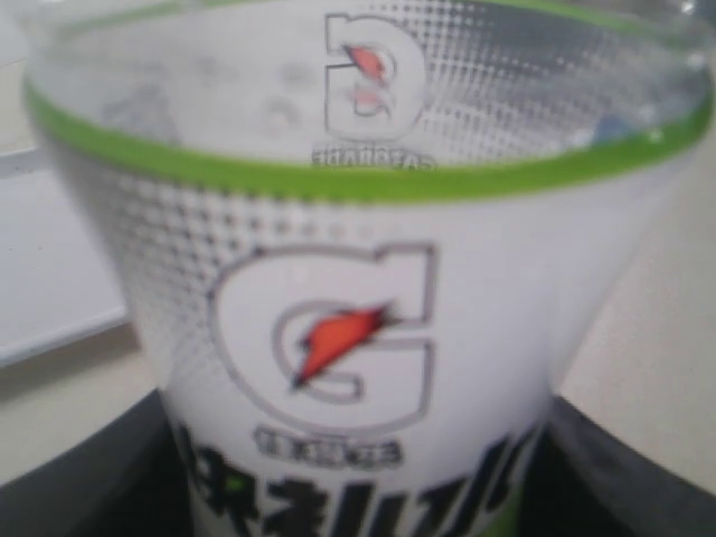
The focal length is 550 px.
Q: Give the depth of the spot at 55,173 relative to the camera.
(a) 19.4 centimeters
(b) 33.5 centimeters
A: (b) 33.5 centimeters
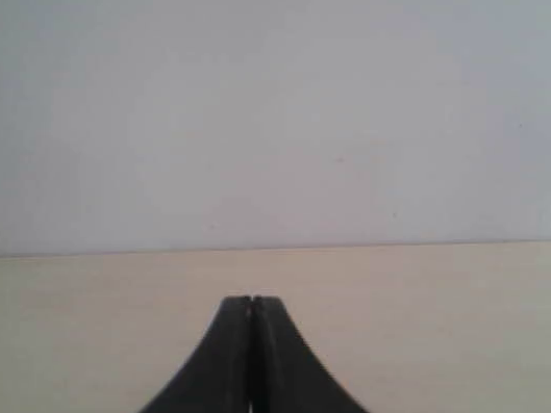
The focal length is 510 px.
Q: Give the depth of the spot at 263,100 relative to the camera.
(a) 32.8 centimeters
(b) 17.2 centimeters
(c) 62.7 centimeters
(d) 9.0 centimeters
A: (c) 62.7 centimeters
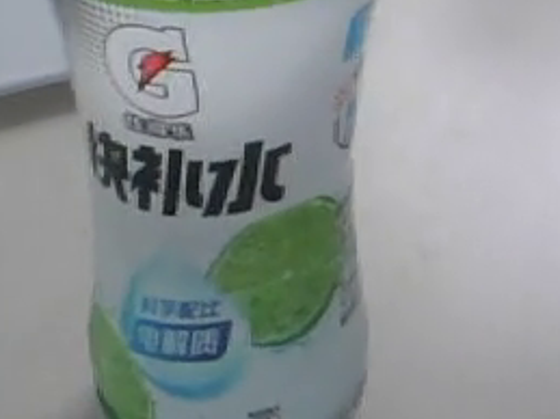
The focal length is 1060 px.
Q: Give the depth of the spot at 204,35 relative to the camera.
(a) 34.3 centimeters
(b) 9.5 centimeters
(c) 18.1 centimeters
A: (c) 18.1 centimeters
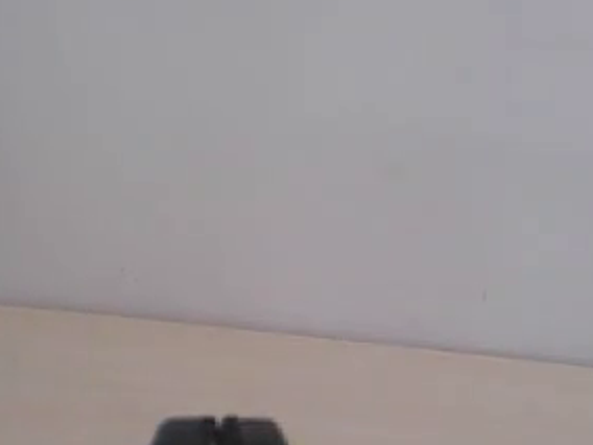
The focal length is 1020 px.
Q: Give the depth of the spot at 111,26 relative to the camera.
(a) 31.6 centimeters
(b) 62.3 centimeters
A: (b) 62.3 centimeters
